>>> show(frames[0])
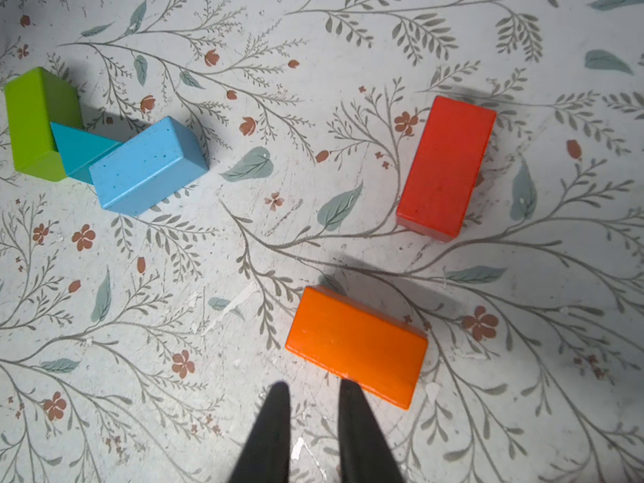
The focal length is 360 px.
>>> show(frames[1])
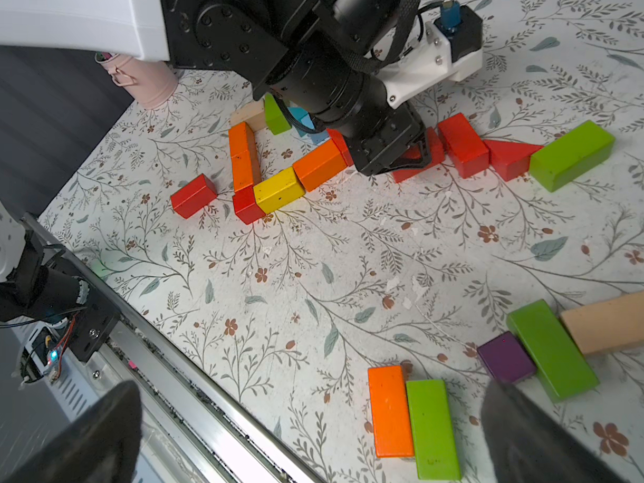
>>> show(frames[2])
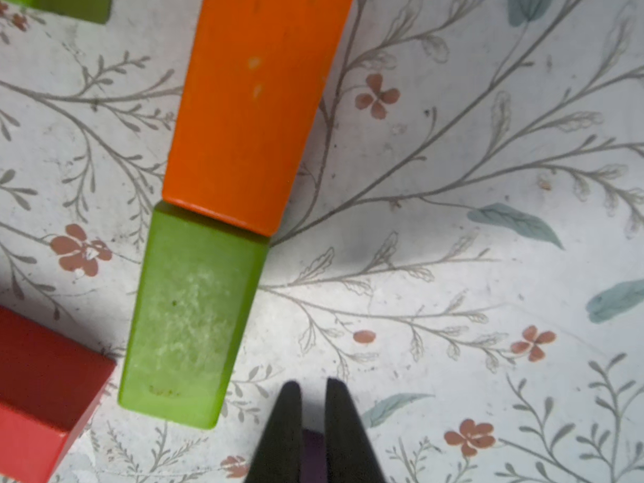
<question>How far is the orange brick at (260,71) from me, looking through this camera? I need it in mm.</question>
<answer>77 millimeters</answer>
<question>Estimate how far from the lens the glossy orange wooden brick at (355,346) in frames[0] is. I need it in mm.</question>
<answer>160 millimeters</answer>
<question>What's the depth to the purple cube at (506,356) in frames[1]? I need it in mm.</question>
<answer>270 millimeters</answer>
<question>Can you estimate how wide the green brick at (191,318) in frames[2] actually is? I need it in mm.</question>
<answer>29 millimeters</answer>
